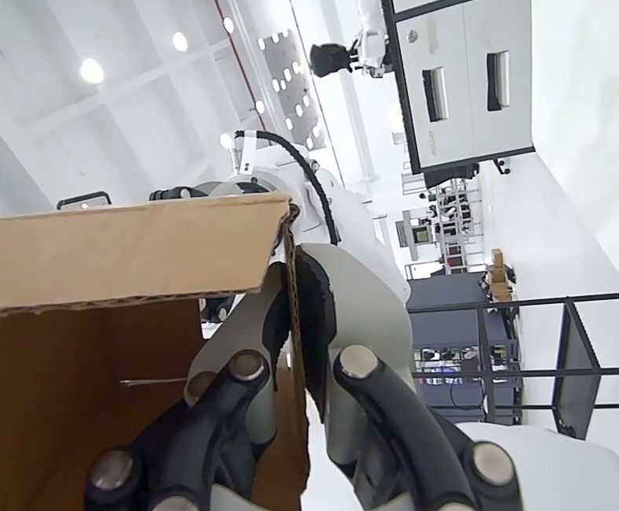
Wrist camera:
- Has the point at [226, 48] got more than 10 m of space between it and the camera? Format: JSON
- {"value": false}
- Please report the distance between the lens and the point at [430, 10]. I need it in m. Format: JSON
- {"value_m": 0.76}
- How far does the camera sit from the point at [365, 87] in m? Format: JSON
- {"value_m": 7.34}
